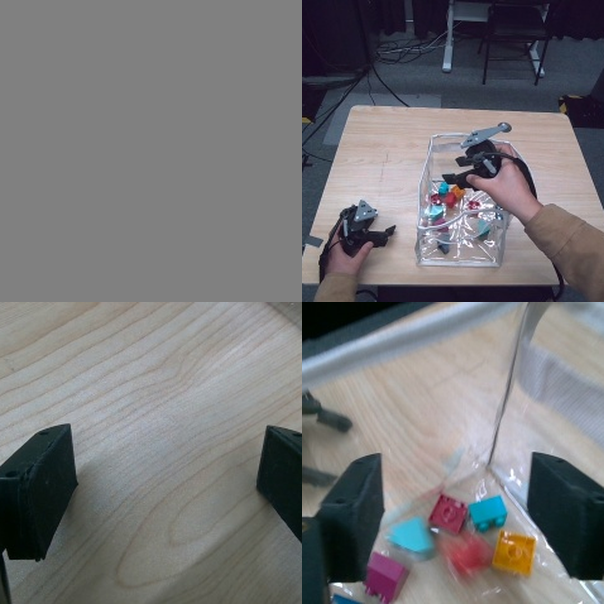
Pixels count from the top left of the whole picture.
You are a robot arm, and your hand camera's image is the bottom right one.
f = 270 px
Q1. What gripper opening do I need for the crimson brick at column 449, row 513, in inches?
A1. 1.3 inches.

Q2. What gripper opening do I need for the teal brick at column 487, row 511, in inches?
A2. 1.3 inches.

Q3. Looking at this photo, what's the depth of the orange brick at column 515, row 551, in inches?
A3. 9.3 inches.

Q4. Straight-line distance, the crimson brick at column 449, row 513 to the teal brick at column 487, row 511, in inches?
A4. 1.6 inches.

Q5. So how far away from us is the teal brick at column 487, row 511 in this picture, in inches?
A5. 9.7 inches.

